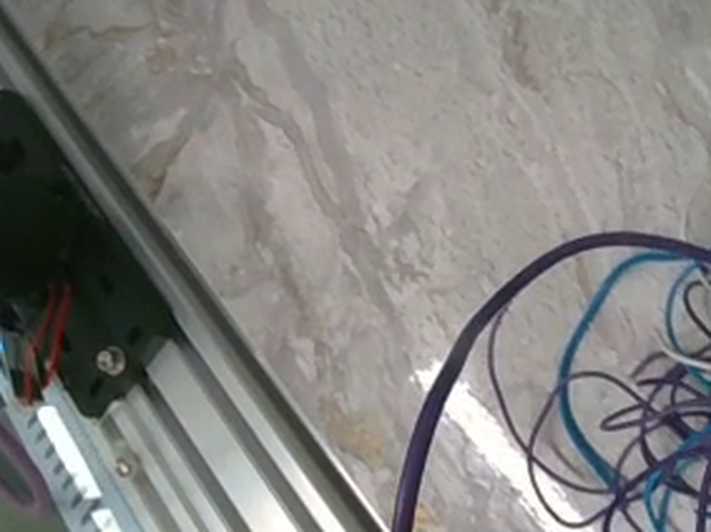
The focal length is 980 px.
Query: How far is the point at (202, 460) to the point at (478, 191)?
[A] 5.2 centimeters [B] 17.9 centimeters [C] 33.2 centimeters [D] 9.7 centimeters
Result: B
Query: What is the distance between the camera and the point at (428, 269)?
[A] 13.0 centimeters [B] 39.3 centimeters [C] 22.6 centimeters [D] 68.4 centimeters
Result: B
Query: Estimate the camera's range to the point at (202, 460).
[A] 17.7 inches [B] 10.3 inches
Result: A
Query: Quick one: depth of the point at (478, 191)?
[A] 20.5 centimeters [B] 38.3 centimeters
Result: B
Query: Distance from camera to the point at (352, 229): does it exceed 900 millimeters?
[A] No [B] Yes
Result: A
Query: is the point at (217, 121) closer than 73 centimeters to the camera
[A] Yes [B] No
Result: A
